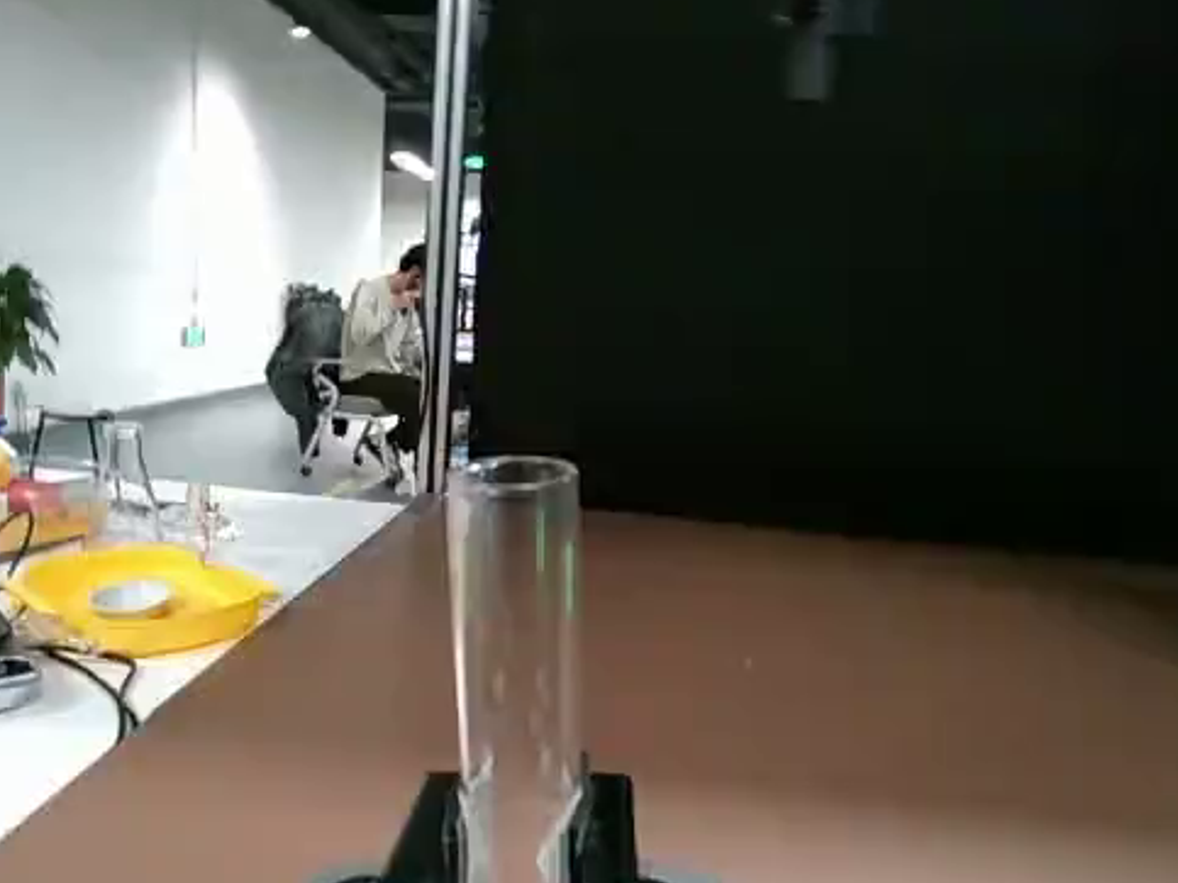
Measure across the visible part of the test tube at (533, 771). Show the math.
Real size: about 1.7 cm
Endpoints: (462, 772), (581, 771)
Size in the image = sqrt((581 - 462)^2 + (772 - 771)^2) = 119 px
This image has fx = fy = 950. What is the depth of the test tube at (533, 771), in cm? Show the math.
Depth = focal length * real size / size in the image = 950 * 1.7 / 119 = 13.6 cm
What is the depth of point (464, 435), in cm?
137.4
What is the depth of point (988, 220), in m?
1.238
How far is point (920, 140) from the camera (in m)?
1.226
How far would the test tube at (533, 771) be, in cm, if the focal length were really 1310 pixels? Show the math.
Depth = focal length * real size / size in the image = 1310 * 1.7 / 119 = 18.7 cm
